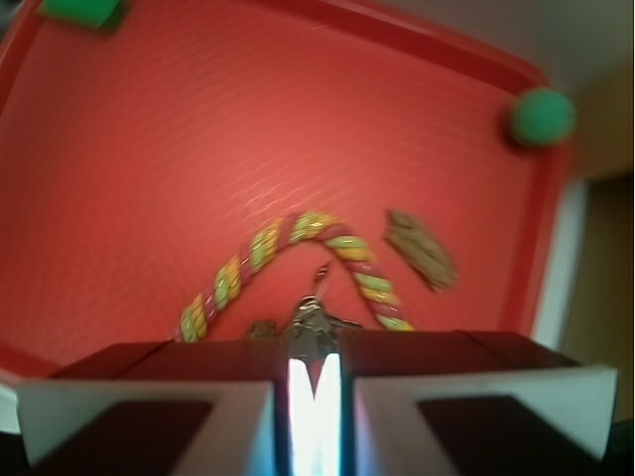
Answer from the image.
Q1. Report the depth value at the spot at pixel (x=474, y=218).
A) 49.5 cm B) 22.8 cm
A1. B

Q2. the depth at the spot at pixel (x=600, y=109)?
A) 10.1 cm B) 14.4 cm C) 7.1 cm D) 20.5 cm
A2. D

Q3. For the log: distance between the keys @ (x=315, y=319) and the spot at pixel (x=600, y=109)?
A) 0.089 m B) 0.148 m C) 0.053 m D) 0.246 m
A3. D

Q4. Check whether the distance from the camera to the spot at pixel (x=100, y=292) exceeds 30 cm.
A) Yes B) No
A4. B

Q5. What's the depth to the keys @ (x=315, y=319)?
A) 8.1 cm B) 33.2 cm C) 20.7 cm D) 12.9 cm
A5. C

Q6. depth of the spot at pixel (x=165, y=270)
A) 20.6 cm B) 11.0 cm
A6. A

